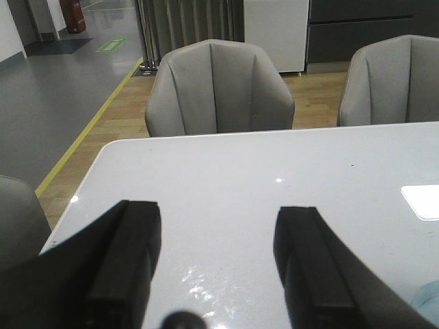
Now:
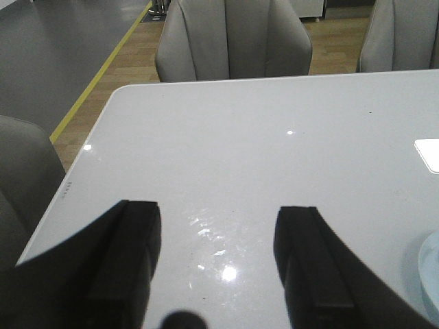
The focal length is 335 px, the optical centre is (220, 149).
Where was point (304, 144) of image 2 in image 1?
[290, 197]
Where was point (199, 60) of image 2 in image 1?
[187, 115]
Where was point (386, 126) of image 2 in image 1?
[368, 178]
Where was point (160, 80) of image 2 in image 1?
[150, 134]
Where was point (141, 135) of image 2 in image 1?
[129, 190]
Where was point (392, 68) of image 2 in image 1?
[371, 121]
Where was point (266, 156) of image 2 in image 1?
[254, 210]
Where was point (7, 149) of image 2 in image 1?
out of view
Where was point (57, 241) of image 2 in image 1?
hidden
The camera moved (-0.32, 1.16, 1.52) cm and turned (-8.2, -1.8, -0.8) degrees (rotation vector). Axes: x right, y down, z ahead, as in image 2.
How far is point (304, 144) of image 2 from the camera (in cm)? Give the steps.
In image 1: (290, 197)
Lens distortion: small
Without the rotation = (290, 197) rotated by (8.2, 1.8, 0.8) degrees = (300, 150)
Disparity in y = 150 - 144 = 6 px, too small to triangulate
Depth ≈ 67.0 cm
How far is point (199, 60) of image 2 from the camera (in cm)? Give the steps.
In image 1: (187, 115)
Lens distortion: small
Without the rotation = (187, 115) rotated by (8.2, 1.8, 0.8) degrees = (198, 65)
Disparity in y = 65 - 60 = 5 px, too small to triangulate
Depth ≈ 111.0 cm
